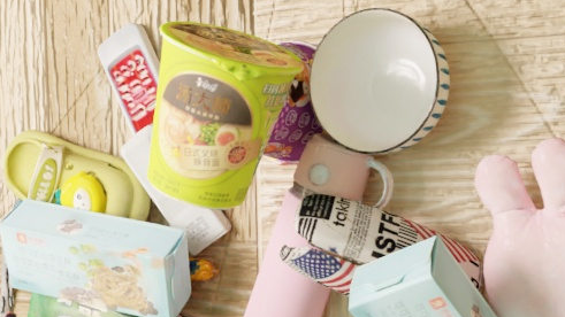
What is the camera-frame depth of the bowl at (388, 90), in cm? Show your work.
Opposite edges: (379, 8), (379, 154)
True size across the line of sight: about 12.0 cm
Apparent size = 154 - 8 = 146 px
Focal length: about 1060 px
Depth = focal length * true size / apparent size = 1060 * 12.0 / 146 = 87.1 cm
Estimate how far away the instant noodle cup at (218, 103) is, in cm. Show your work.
Opposite edges: (225, 27), (225, 209)
True size across the line of sight: about 14.1 cm
Apparent size = 209 - 27 = 182 px
Depth = focal length * true size / apparent size = 1060 * 14.1 / 182 = 82.1 cm
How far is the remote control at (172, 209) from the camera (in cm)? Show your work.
Opposite edges: (134, 133), (214, 242)
True size across the line of sight: about 12.7 cm
Apparent size = sqrt((214 - 134)^2 + (242 - 133)^2) = 135 px
Depth = focal length * true size / apparent size = 1060 * 12.7 / 135 = 99.7 cm
